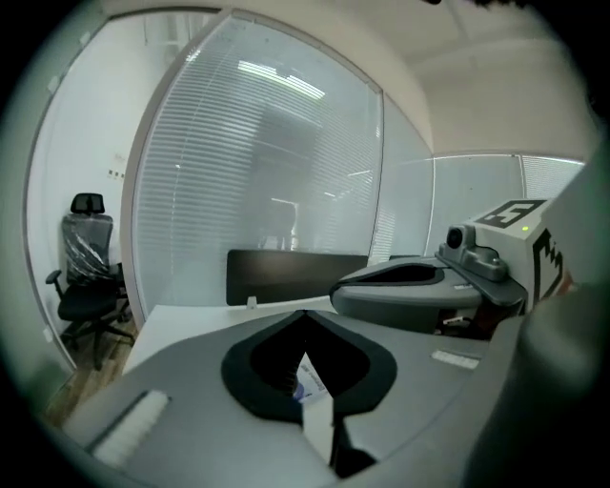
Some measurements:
Of the spot at [307, 123] and the spot at [213, 168], the one nearer the lens is the spot at [213, 168].
The dark panel at pixel [287, 275] lies at roughly 61.4 centimeters from the camera.
Of the two, the spot at [329, 254] and the spot at [232, 319], the one nearest the camera is the spot at [232, 319].
The image puts the spot at [218, 228] at a depth of 48.6 centimeters.
Between the spot at [353, 135] and the spot at [183, 197], the one lying at greater depth is the spot at [353, 135].
The spot at [307, 123] and the dark panel at pixel [287, 275] sit about 71.2 centimeters from each other.
